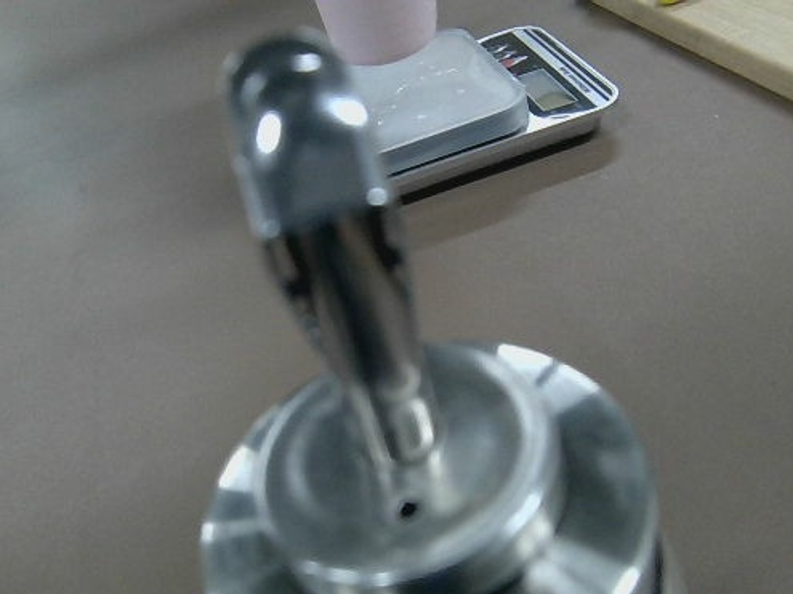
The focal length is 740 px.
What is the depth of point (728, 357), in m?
0.297
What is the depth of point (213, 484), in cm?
31.8
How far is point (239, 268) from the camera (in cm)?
43.3
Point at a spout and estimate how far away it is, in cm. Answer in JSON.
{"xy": [319, 200], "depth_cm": 9.8}
